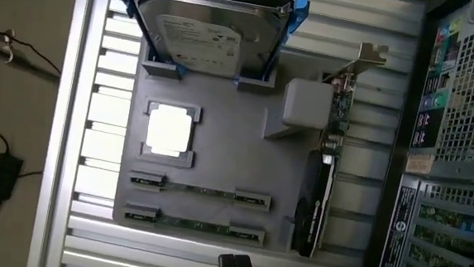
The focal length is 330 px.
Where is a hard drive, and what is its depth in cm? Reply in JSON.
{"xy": [209, 31], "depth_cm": 23.1}
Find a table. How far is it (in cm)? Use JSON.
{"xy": [102, 243], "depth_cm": 35.8}
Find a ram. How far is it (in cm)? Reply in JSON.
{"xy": [193, 224], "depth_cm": 34.4}
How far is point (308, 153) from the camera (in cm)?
33.9
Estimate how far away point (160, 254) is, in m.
0.36
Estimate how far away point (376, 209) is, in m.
0.35
